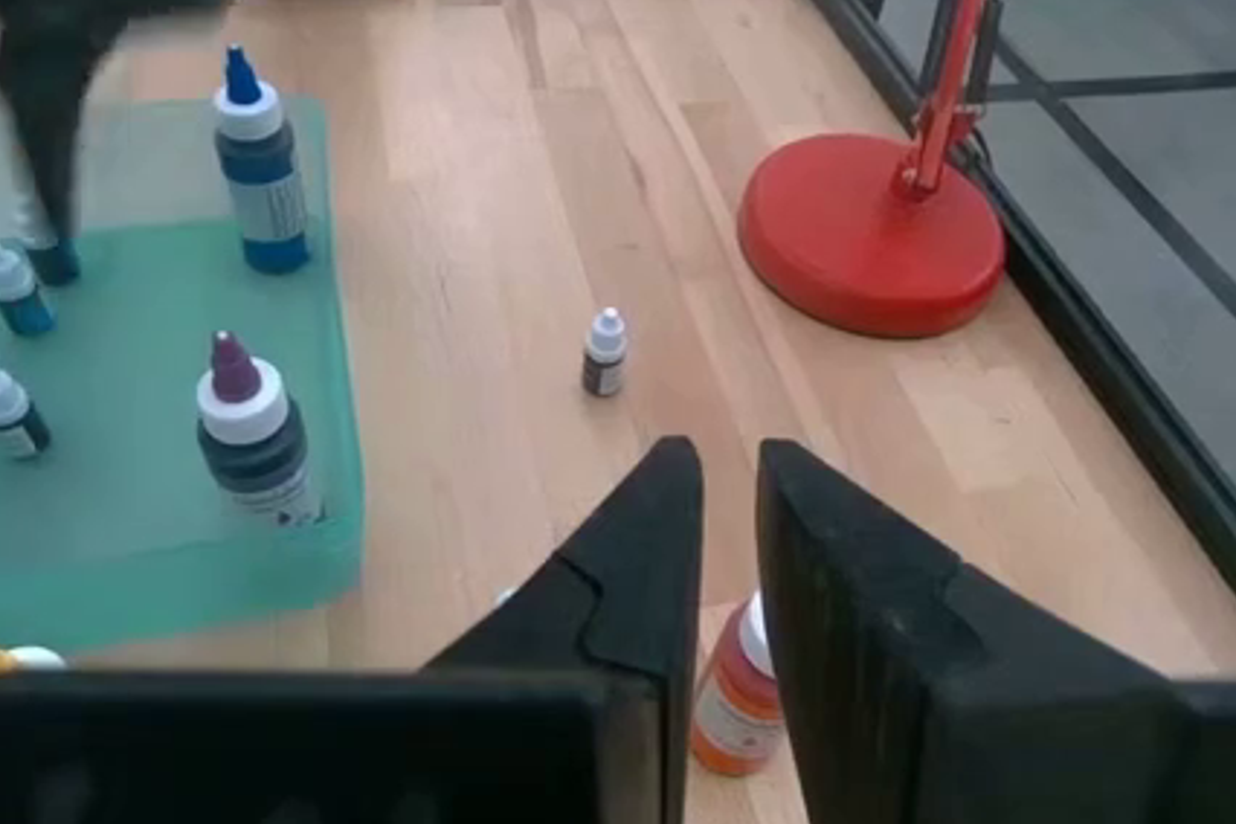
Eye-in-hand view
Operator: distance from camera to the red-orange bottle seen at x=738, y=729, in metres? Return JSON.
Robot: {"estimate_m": 0.313}
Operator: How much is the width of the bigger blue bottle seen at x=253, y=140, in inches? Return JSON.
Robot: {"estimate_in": 1.2}
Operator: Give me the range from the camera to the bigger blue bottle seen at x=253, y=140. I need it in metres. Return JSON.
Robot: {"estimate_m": 0.417}
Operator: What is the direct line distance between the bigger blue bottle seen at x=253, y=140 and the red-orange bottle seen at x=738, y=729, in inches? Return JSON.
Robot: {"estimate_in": 12.4}
